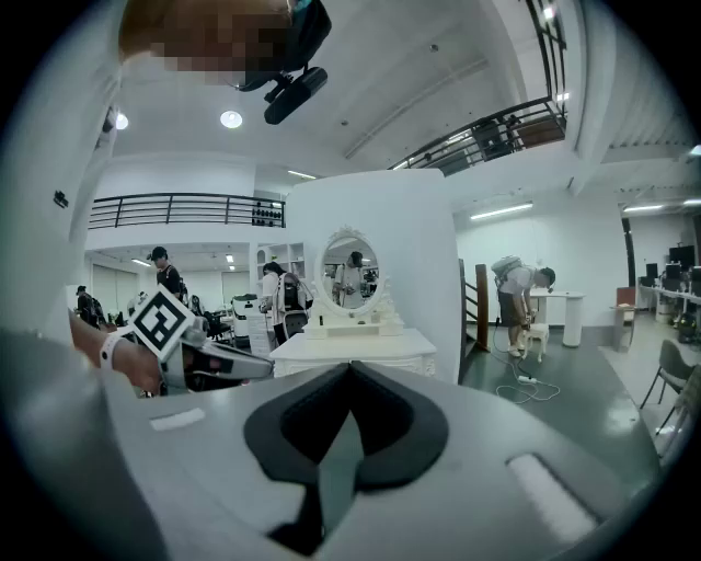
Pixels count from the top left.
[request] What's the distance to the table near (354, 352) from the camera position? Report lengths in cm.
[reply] 91 cm
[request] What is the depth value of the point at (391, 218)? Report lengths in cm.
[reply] 146 cm
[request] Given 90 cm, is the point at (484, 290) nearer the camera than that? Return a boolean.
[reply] False
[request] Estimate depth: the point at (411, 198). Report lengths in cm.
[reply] 131 cm
